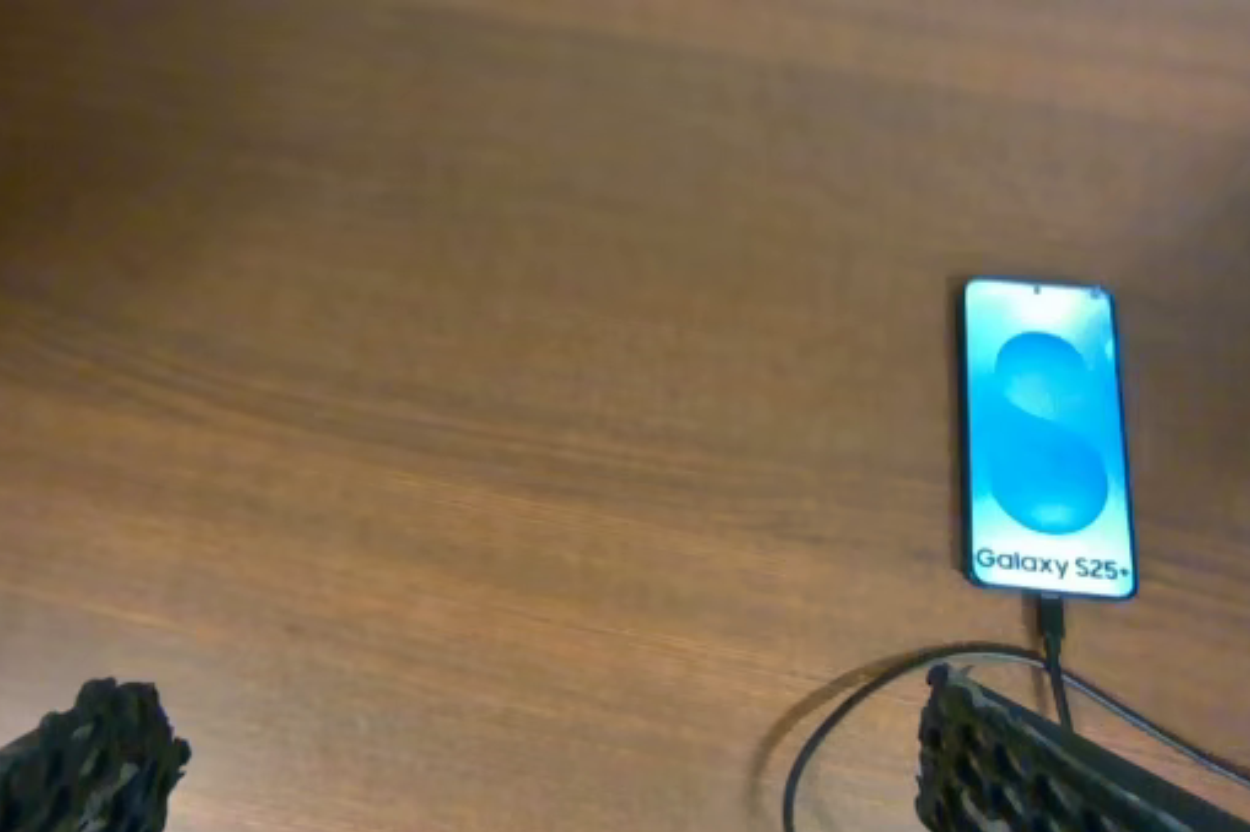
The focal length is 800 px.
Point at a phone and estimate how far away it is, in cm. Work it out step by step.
Location: (1049, 511)
Endpoints: (1032, 282), (1052, 593)
Apparent span = sqrt((1052 - 1032)^2 + (593 - 282)^2) = 312 px
Actual span ≈ 15.6 cm
Depth = focal length * actual span / apparent span = 800 * 15.6 / 312 = 40.0 cm
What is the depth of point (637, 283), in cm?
41.6
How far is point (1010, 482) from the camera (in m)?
0.376
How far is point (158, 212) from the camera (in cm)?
43.1
